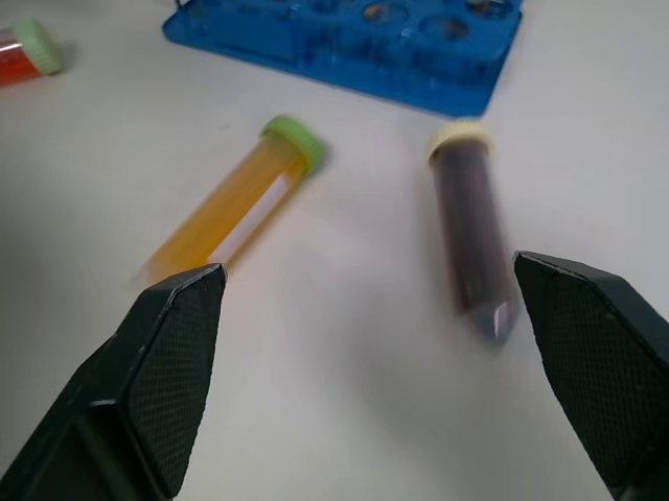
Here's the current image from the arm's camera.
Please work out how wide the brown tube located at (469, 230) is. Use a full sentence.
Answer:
A gripper closing on the brown tube located at (469, 230) needs an opening of about 2.7 centimetres.
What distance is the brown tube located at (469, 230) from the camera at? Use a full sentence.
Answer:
The camera sees the brown tube located at (469, 230) at a depth of 18.9 centimetres.
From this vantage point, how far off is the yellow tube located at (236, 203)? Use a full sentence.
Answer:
From the viewpoint of this photo, the yellow tube located at (236, 203) is 20.5 centimetres away.
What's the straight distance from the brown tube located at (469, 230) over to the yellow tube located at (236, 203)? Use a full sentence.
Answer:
The distance of the brown tube located at (469, 230) from the yellow tube located at (236, 203) is about 11.3 centimetres.
